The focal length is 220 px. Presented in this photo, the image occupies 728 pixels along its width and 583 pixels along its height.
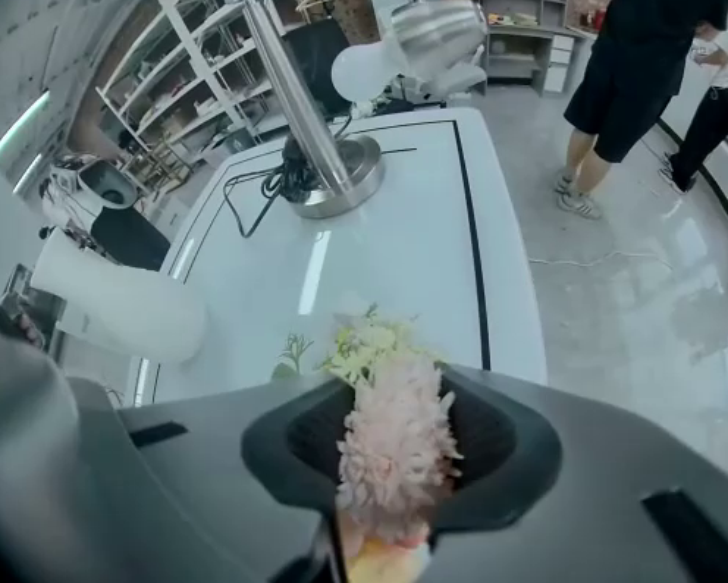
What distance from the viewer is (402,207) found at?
0.805 ft

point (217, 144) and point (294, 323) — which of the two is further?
point (217, 144)

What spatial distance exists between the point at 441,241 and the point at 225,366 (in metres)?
0.28

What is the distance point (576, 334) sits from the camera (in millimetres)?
762

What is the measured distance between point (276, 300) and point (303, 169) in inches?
6.56

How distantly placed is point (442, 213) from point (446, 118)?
218mm

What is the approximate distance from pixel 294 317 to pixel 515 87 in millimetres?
2993

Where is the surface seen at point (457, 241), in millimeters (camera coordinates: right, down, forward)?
(95, -50, 208)

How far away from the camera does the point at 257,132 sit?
2.10m

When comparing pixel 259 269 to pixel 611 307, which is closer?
pixel 259 269

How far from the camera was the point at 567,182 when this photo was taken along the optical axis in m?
0.90

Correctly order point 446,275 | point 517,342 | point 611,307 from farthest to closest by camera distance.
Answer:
point 611,307 → point 446,275 → point 517,342

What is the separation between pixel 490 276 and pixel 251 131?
297.3cm

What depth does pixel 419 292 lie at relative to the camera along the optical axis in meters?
0.20

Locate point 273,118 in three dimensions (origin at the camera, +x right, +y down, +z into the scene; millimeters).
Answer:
(-1154, -1956, 2100)

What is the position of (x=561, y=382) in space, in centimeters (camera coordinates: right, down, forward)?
(85.1, 45.2, 73.6)

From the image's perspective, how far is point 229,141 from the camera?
2.04 meters

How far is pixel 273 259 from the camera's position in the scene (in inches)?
10.96

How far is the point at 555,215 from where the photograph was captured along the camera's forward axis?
0.95 meters

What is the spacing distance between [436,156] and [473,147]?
5.7cm

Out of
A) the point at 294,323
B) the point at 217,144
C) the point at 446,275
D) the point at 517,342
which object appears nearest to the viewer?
the point at 517,342

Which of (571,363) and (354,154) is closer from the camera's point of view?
(354,154)

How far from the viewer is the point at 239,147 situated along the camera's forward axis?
211.2 centimetres
